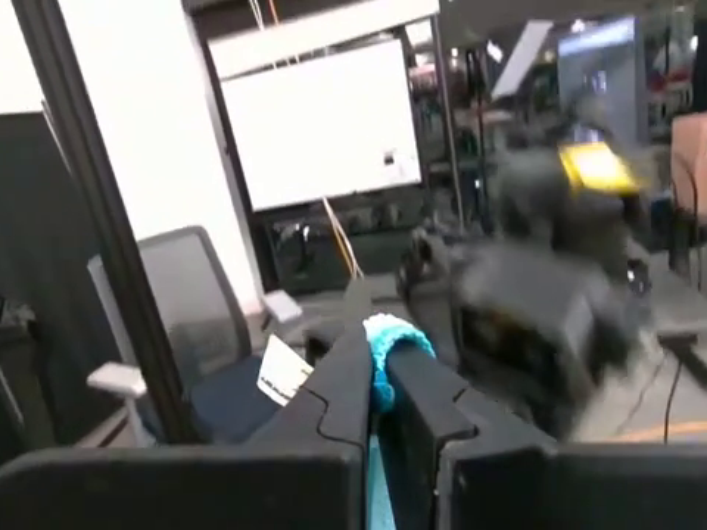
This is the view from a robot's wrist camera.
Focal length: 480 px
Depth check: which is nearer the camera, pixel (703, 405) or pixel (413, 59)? pixel (703, 405)
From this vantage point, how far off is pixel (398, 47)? about 10.6 feet
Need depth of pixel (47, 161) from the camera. about 8.5 feet
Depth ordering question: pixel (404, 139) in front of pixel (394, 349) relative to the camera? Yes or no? no
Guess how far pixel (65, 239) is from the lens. about 8.6 feet
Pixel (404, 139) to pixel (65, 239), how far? about 7.4 feet
